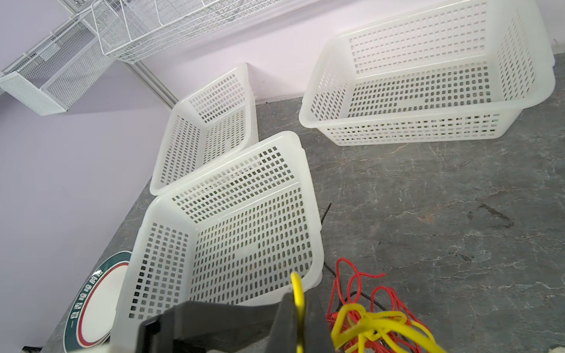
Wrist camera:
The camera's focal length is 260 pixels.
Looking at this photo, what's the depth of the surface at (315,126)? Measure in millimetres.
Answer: 431 mm or so.
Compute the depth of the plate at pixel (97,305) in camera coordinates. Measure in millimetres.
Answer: I'd estimate 618 mm.
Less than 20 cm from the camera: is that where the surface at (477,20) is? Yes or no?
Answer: No
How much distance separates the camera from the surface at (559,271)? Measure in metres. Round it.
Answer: Close to 0.27 m.
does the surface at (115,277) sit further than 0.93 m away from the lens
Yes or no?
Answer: No
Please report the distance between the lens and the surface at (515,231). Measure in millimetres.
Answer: About 309 mm.
